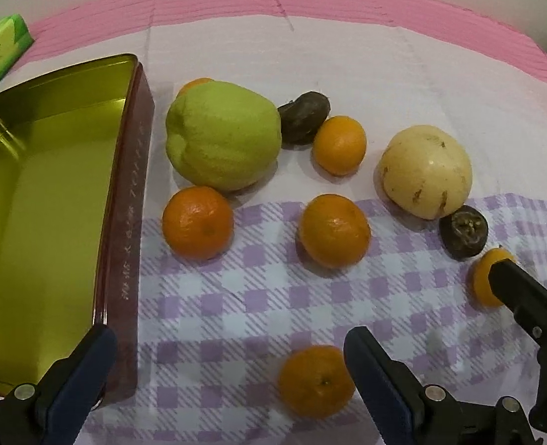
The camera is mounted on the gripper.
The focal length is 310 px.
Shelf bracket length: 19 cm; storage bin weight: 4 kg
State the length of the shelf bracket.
19 cm
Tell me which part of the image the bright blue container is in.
The container is green, not blue; it's on the left.
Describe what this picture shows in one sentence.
Several round orange fruits, a green fruit, a yellowish fruit and a couple of dark ones lie on a checkered cloth, with a green container with a dark rim on the left and dark gripper parts at the edges.
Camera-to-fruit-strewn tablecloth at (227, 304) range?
0.167 m
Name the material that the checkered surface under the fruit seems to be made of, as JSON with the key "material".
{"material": "fabric"}
